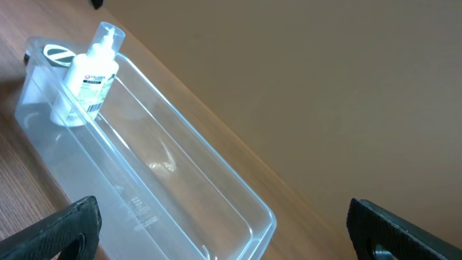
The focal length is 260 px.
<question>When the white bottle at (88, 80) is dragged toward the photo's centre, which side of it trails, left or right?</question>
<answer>left</answer>
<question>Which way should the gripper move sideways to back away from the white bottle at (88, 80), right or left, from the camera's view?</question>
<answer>right</answer>
